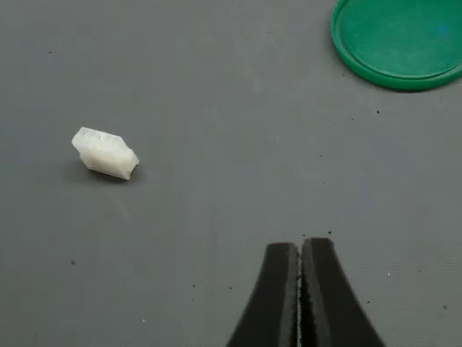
[request] Which one is more distant from the lens: the green lid or the small white translucent plastic terminal? Reply in plain English.
[reply] Of the green lid and the small white translucent plastic terminal, the more remote from the camera is the green lid.
[request] Jaw opening for the small white translucent plastic terminal? Roughly is fine. Reply in plain English.
[reply] The real-world width of the small white translucent plastic terminal is close to 2 centimetres.
[request] Please determine how far apart the small white translucent plastic terminal at column 104, row 152 and the green lid at column 410, row 29 are. Roughly is fine. Reply in plain English.
[reply] The estimated distance from the green lid at column 410, row 29 to the small white translucent plastic terminal at column 104, row 152 is 18 centimetres.
